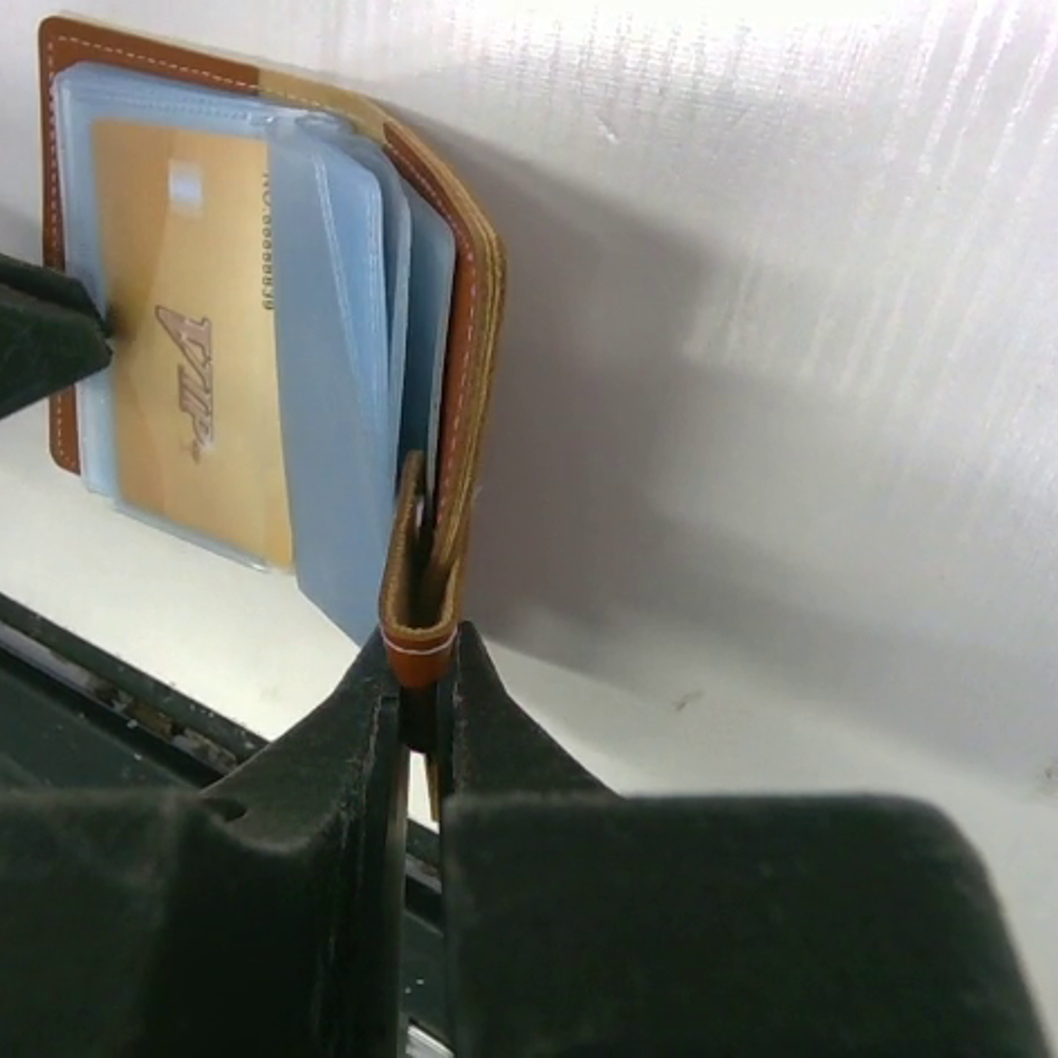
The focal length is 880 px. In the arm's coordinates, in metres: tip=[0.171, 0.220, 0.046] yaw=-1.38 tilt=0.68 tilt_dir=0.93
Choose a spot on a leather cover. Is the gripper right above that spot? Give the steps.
Leather cover: pixel (422, 586)
Going straight down, the gripper lands at: (520, 562)
Offset right in the picture ≈ 0.008 m (measured parallel to the ground, though from here the point appears left of the landing spot)
Offset up in the picture ≈ 0.018 m (measured parallel to the ground, though from here the point appears below the landing spot)
Picture right, in the arm's axes = (cos(yaw), sin(yaw)) = (cos(-1.38), sin(-1.38)) = (0.190, -0.982)
Picture up, in the arm's axes = (-sin(yaw), cos(yaw)) = (0.982, 0.190)
Move = offset right × picture right + offset up × picture up = 0.008 × (0.190, -0.982) + 0.018 × (0.982, 0.190) = (0.019, -0.004) m
New position = tip + move = (0.171, 0.220) + (0.019, -0.004) = (0.190, 0.216) m
Distance to move = √(0.019² + (-0.004)²) = 0.019 m
Lined up (within 0.02 m)? 0.019 < 0.02, so yes
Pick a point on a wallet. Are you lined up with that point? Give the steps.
Wallet: pixel (292, 267)
Going straight down, the gripper lands at: (520, 562)
Offset right in the picture ≈ -0.029 m
Offset up in the picture ≈ 0.060 m
Picture right, in the arm's axes = (cos(yaw), sin(yaw)) = (cos(-1.38), sin(-1.38)) = (0.190, -0.982)
Picture up, in the arm's axes = (-sin(yaw), cos(yaw)) = (0.982, 0.190)
Move = offset right × picture right + offset up × picture up = -0.029 × (0.190, -0.982) + 0.060 × (0.982, 0.190) = (0.053, 0.040) m
New position = tip + move = (0.171, 0.220) + (0.053, 0.040) = (0.224, 0.260) m
Distance to move = √(0.053² + 0.040²) = 0.066 m
Lined up (within 0.02 m)? 0.066 ≥ 0.02, so no
